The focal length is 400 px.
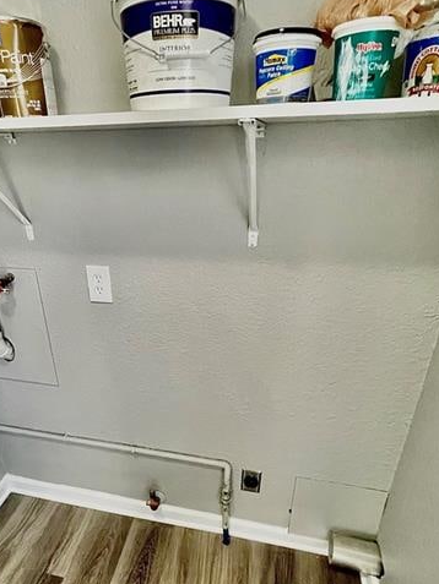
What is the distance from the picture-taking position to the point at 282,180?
1.03 m

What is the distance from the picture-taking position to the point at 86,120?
802 mm

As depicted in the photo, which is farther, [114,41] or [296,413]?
[296,413]

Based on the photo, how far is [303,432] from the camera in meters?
1.28

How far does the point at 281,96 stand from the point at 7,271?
97cm

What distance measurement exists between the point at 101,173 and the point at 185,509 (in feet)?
4.21

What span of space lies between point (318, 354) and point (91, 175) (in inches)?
32.1

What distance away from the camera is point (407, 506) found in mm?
1148

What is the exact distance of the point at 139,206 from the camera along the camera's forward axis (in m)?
1.11

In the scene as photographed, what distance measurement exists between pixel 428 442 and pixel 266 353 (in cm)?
48

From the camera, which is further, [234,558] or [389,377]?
[234,558]

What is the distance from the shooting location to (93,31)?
981 mm

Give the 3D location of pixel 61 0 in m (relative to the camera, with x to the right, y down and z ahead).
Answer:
(-0.37, -0.67, 0.97)

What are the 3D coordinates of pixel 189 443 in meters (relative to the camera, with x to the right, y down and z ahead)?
(-0.11, 0.55, 1.38)

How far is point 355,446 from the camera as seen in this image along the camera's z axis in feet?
4.15

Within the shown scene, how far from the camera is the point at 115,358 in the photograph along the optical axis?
4.27ft

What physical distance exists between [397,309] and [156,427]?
871mm

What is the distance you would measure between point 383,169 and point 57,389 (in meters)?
1.24

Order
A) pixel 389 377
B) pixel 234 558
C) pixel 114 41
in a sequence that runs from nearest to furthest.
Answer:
pixel 114 41 < pixel 389 377 < pixel 234 558

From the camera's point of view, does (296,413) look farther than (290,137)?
Yes

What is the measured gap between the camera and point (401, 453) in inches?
48.8

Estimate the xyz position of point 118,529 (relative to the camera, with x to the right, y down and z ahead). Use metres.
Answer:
(-0.41, 0.97, 1.48)

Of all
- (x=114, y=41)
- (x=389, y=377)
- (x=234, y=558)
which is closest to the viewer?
(x=114, y=41)
